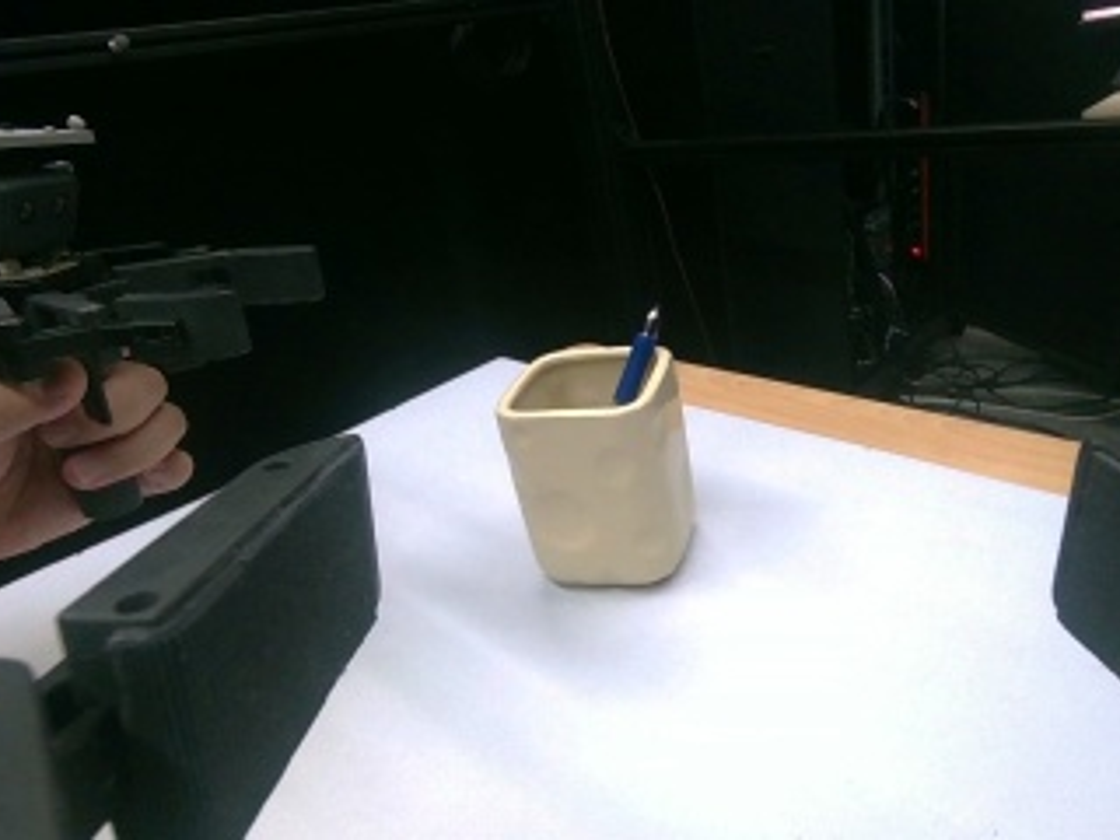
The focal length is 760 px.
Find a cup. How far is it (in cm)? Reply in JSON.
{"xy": [596, 453], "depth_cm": 36.2}
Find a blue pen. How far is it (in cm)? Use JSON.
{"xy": [642, 348], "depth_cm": 41.1}
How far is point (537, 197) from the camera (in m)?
1.557
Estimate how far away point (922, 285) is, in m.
2.081
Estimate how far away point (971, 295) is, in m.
1.989
